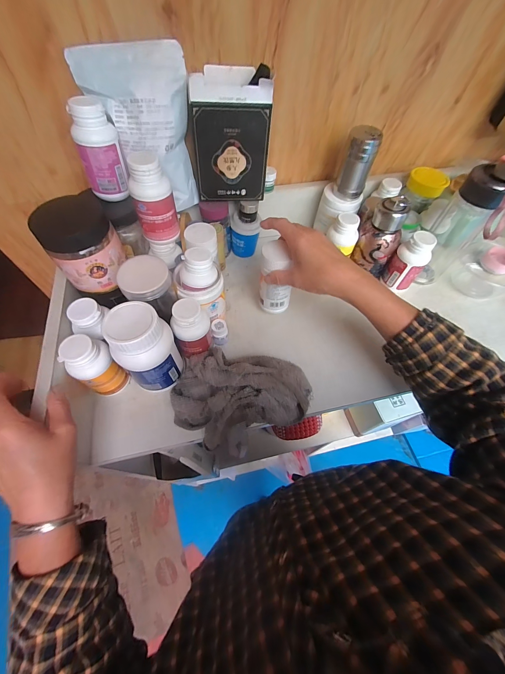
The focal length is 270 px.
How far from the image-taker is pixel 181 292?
0.376 metres

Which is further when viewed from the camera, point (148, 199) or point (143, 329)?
point (148, 199)

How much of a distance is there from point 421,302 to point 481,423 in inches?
12.62

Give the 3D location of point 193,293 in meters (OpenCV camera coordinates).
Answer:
(-0.082, -0.061, 0.374)

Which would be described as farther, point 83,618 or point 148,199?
point 148,199

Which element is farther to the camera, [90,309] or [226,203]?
[226,203]

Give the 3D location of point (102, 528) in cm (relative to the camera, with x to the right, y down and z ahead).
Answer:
(-17.8, 22.6, 31.7)

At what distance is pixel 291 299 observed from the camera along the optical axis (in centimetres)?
50.1

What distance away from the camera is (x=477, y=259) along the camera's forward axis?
561 millimetres

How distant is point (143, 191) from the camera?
33.7 centimetres

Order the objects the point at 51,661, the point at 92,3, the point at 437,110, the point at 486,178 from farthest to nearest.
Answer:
the point at 437,110, the point at 486,178, the point at 92,3, the point at 51,661

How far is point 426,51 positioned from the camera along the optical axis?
0.395 meters

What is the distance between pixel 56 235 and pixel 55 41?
0.223 metres

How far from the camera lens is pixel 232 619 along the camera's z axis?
0.740 ft

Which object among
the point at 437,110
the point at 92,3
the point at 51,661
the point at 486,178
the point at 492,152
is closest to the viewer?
the point at 51,661

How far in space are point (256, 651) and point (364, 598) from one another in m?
0.086

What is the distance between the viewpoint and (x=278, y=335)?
0.469 m

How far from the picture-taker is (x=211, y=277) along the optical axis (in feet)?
1.245

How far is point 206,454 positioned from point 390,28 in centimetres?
77.6

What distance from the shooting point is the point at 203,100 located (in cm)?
34.7

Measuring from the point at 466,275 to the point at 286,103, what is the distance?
17.26 inches

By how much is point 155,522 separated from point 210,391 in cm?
118.8

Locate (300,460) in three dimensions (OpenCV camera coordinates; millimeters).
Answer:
(194, 499, 1083)
